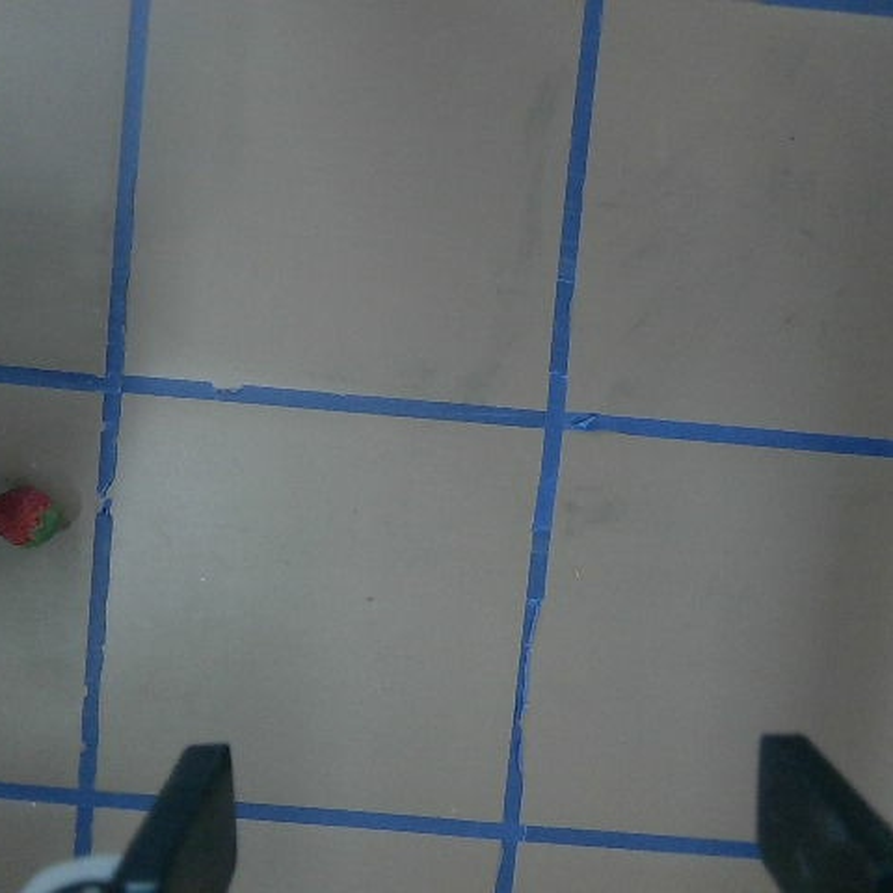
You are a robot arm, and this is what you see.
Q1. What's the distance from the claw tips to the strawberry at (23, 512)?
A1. 366 mm in a straight line.

